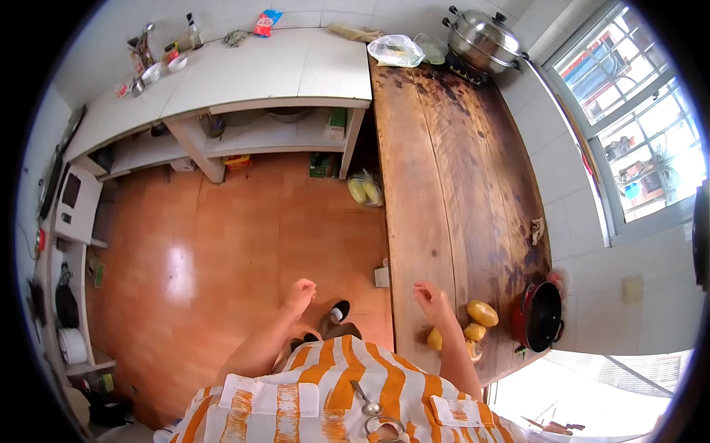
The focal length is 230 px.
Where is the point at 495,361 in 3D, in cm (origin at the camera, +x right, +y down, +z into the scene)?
(43.9, 42.4, 59.3)

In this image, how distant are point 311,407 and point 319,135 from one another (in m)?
1.12

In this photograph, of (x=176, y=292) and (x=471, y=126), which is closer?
(x=471, y=126)

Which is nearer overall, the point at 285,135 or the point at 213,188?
the point at 285,135

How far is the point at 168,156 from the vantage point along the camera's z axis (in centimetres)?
82.0

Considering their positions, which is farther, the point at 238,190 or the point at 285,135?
the point at 238,190

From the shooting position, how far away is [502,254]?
67.7 cm

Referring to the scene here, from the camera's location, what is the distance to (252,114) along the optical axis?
3.099ft

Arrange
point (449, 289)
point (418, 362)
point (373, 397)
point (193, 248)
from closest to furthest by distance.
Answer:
point (373, 397) < point (418, 362) < point (449, 289) < point (193, 248)

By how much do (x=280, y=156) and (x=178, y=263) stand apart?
0.97 meters

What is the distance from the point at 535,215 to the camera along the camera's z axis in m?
0.77

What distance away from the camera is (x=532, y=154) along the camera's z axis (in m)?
0.80

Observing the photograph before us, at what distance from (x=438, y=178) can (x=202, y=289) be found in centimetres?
136.6

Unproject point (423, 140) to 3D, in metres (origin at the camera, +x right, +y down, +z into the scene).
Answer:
(0.195, -0.322, 0.701)

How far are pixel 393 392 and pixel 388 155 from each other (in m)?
0.62

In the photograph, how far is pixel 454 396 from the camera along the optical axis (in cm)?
19.5

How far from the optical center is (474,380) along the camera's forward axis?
0.34 m

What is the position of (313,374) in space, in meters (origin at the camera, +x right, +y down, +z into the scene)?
(-0.054, 0.142, 0.199)

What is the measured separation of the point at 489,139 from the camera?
78.3 cm

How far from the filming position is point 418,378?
0.763 ft

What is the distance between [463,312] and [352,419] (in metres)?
0.54

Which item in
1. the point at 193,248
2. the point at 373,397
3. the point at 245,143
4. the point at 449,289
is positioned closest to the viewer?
the point at 373,397

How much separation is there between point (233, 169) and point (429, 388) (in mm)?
1528
